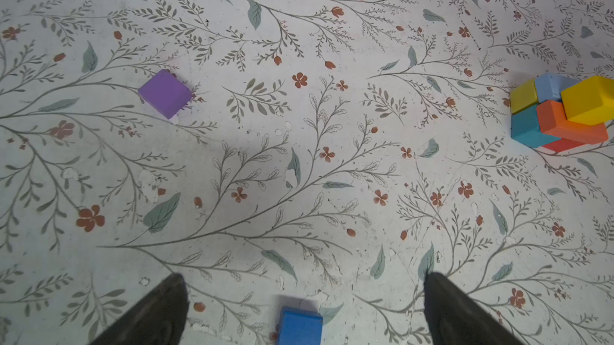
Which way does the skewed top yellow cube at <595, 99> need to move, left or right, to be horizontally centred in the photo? left
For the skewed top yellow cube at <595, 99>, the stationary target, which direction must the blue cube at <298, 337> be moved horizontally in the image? right
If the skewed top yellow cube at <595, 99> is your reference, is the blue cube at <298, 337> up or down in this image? down
